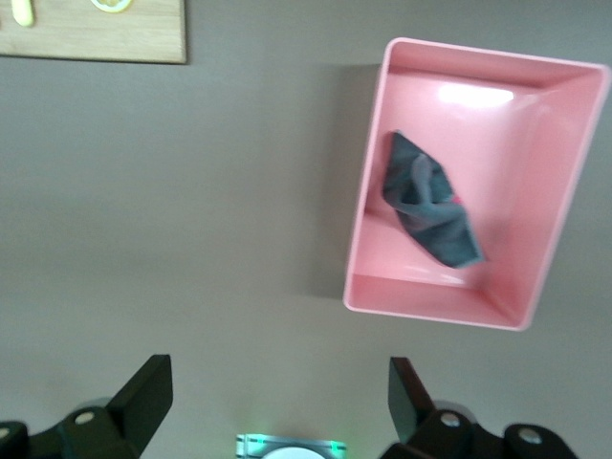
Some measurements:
Prompt: How much distance separates the camera from the point at <16, 185>? Round it.
Response: Looks like 21 inches.

Prompt: how far apart the point at <480, 417> and the point at <388, 339>
Round it.
Response: About 9 inches.

Prompt: Say how far the point at <484, 251> is from the point at <423, 326>. Round it.
Response: It's about 6 inches.

